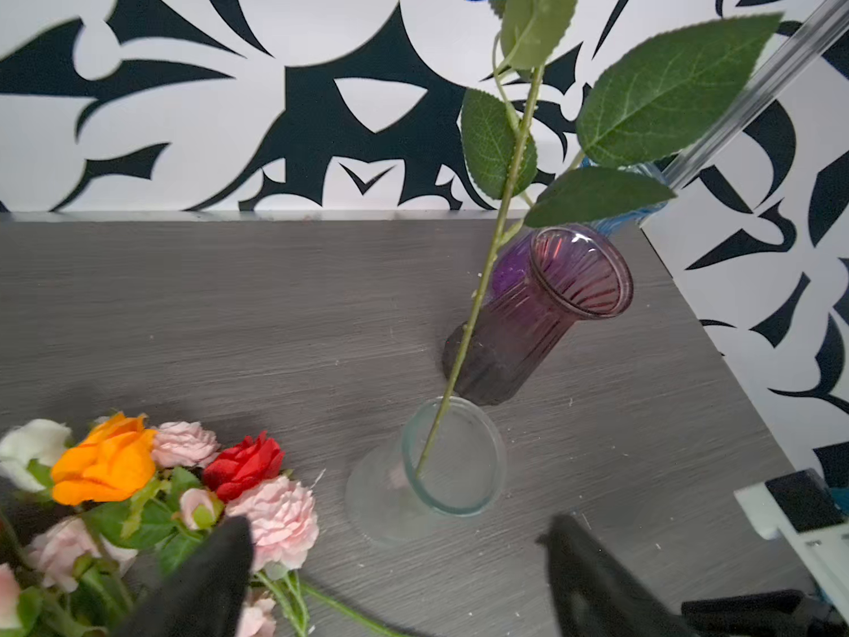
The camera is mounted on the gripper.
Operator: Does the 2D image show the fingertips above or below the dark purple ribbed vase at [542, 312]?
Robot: below
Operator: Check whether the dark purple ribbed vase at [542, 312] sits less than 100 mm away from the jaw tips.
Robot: no
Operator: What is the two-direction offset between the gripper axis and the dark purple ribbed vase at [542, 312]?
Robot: right by 134 mm; down by 53 mm
